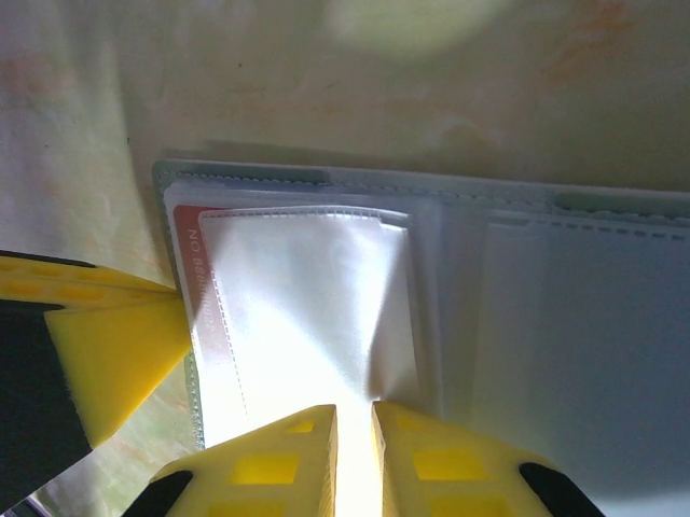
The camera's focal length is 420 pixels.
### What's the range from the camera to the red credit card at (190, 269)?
About 104 millimeters

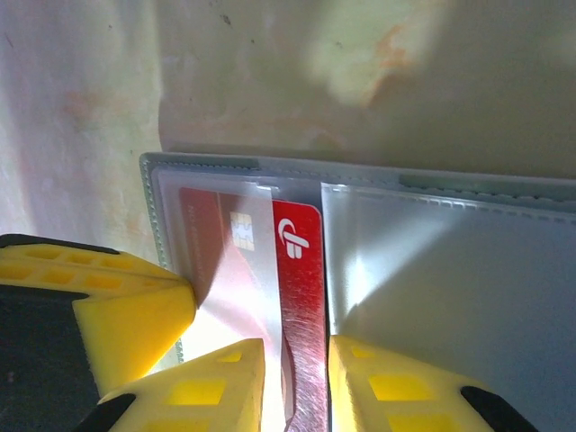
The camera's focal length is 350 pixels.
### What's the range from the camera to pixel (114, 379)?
About 100 millimeters

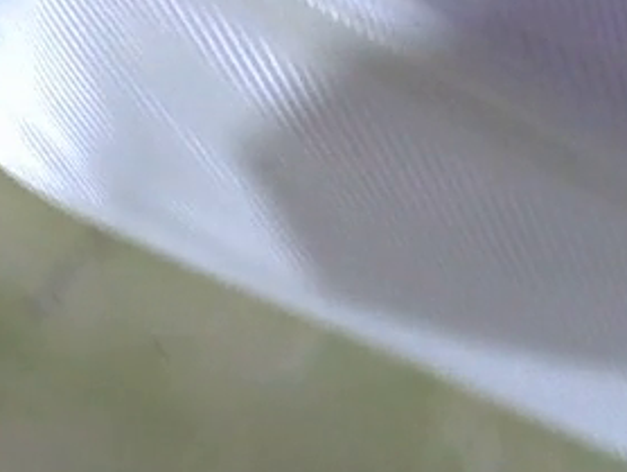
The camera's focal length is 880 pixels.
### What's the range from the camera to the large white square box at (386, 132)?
About 126 millimeters

